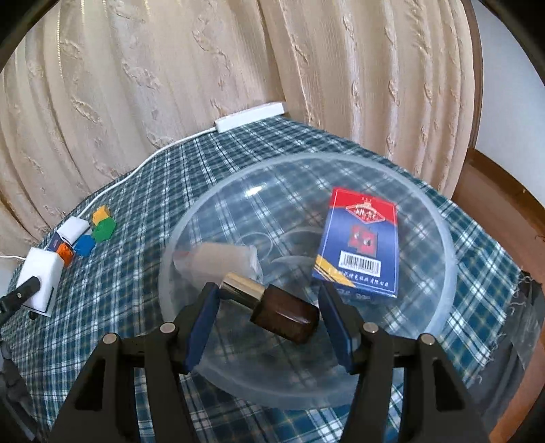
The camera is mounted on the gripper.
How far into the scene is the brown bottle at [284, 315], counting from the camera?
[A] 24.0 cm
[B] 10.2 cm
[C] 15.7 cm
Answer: [B] 10.2 cm
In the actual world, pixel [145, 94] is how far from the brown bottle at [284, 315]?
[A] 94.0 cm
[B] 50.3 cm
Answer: [B] 50.3 cm
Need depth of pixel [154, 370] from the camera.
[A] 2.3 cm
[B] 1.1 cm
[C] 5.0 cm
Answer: [C] 5.0 cm
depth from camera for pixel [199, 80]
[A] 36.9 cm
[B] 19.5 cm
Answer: [A] 36.9 cm
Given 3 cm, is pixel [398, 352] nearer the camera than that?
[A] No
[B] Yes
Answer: [A] No
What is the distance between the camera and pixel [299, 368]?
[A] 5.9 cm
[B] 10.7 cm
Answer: [B] 10.7 cm
